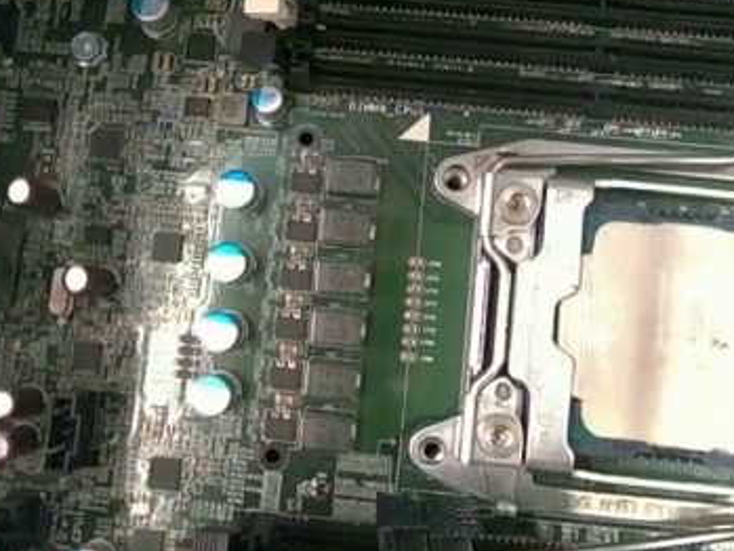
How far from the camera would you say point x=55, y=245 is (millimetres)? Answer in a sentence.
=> From the viewpoint of this photo, point x=55, y=245 is 179 millimetres away.
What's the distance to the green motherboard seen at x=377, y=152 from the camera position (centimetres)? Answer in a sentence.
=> Along the camera's viewing axis, the green motherboard seen at x=377, y=152 is 17.8 centimetres out.
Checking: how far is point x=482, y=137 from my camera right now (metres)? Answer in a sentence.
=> The estimated depth of point x=482, y=137 from the camera is 0.177 metres.
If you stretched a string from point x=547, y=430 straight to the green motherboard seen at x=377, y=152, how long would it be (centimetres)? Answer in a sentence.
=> As the crow flies, point x=547, y=430 to the green motherboard seen at x=377, y=152 is 6.7 centimetres.
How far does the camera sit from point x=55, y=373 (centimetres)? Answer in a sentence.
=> The camera is separated from point x=55, y=373 by 17.8 centimetres.
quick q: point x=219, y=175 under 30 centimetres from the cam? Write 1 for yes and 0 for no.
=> 1
